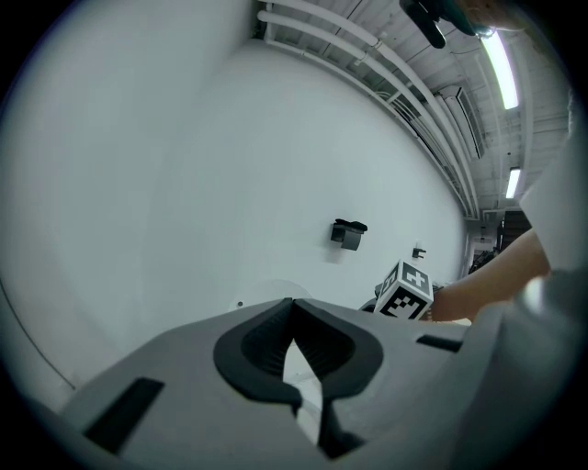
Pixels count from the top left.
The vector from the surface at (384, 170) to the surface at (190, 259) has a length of 154.7 cm.
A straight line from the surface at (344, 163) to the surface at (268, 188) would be 57.7 cm long.
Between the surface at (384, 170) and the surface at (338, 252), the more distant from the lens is the surface at (384, 170).
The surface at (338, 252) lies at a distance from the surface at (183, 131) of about 120.4 cm.
